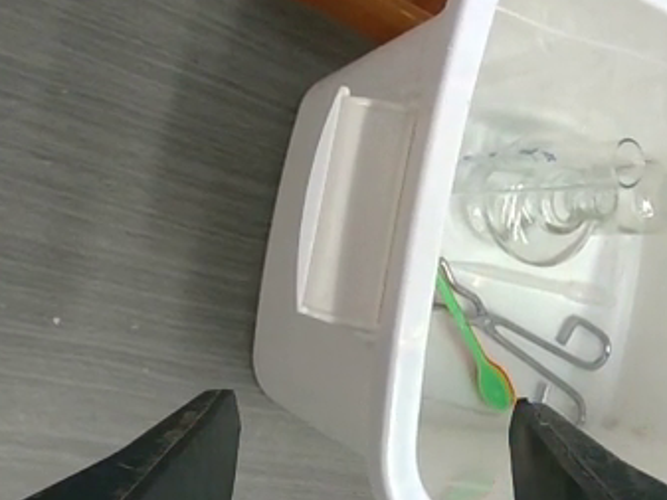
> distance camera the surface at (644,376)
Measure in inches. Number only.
20.9
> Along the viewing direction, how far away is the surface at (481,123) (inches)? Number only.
18.5
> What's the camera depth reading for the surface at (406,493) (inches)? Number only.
9.9
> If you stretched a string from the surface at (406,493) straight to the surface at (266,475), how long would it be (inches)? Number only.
7.3
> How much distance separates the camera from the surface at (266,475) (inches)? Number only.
16.6
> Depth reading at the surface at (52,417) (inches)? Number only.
14.6
